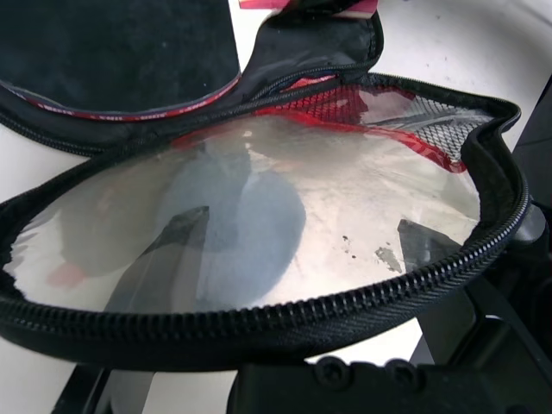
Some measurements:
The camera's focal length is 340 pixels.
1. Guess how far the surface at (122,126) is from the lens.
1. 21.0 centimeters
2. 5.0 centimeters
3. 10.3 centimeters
1
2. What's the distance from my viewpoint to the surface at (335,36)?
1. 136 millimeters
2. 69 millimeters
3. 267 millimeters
3
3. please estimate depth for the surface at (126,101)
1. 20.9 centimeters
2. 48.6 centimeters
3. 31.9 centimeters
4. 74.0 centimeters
1
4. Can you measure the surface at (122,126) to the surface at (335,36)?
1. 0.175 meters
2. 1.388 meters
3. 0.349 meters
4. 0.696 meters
1
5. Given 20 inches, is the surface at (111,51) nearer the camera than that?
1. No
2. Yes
2
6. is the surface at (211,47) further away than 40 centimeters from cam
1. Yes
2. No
2
